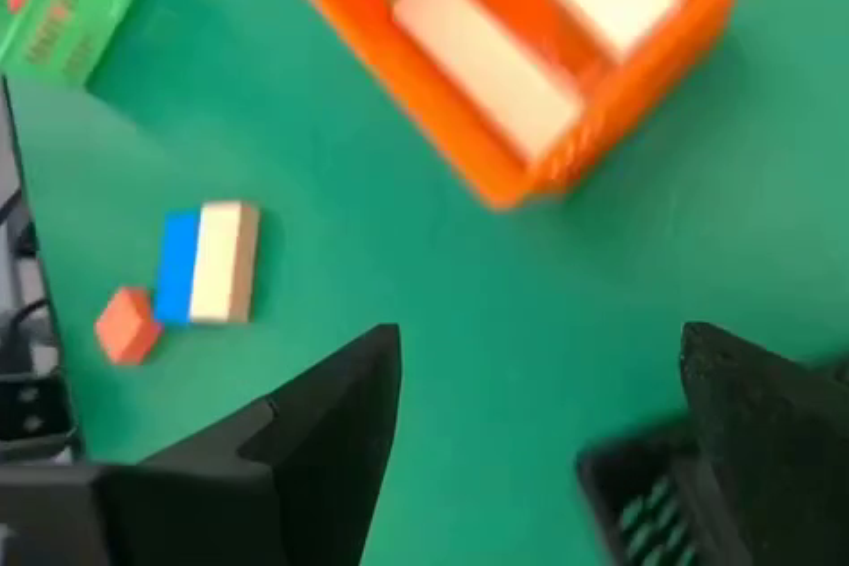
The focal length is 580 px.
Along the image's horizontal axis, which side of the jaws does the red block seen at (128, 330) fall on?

left

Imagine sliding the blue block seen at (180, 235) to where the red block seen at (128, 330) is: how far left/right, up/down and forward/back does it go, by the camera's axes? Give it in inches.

left: 1.3 inches, then down: 2.1 inches, then forward: 0.2 inches

